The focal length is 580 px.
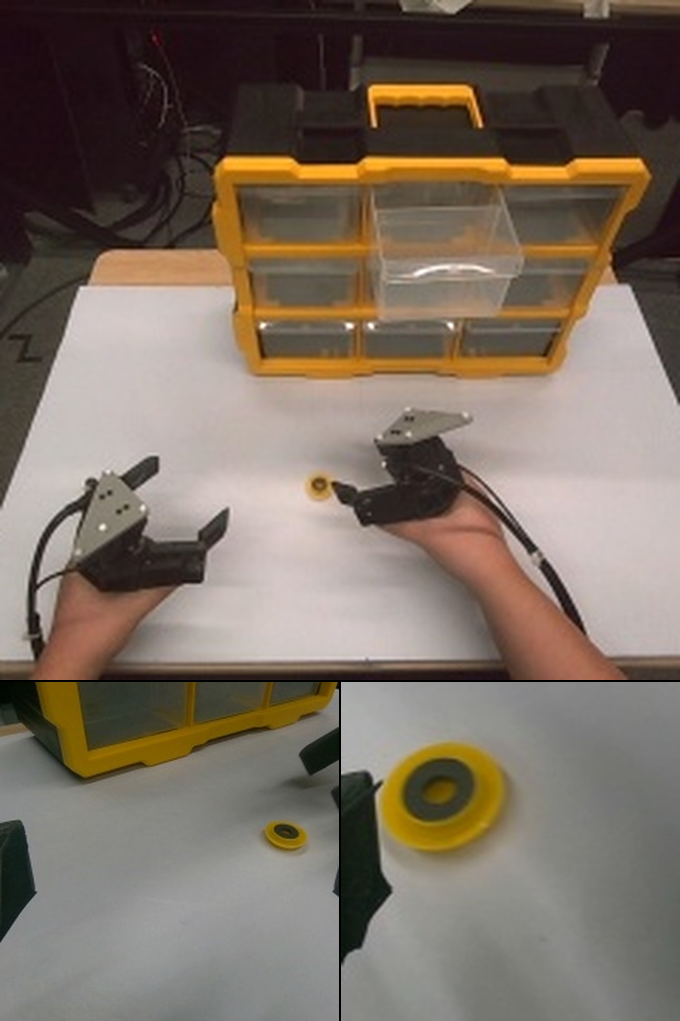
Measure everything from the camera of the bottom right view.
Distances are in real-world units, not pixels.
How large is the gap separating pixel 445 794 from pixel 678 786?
0.056 metres

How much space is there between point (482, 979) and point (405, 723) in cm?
7.4

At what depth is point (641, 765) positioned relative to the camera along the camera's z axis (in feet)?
0.463

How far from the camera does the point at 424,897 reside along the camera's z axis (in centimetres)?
13.3

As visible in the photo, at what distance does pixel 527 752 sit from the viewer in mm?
147

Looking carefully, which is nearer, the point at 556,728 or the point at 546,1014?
the point at 546,1014

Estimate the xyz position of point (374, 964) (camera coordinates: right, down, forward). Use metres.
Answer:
(-0.029, 0.024, 0.128)

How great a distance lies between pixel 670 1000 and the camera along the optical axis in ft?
0.383

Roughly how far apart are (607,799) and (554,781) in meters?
0.014

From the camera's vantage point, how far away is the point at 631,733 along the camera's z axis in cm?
14.6

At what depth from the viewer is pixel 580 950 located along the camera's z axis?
0.124 metres

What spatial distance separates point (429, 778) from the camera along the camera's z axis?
0.455 feet

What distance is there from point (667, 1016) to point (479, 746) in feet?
0.261

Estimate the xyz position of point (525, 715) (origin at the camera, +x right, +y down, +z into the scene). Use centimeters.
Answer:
(0.4, -3.7, 15.3)

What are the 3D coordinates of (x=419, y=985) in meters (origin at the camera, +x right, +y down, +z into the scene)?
(-0.019, 0.028, 0.125)

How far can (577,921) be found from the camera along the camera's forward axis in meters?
0.126

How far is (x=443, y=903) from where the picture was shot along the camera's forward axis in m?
0.132

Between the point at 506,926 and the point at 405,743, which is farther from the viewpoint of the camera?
the point at 405,743

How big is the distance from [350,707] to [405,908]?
65 mm

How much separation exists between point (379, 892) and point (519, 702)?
71 millimetres
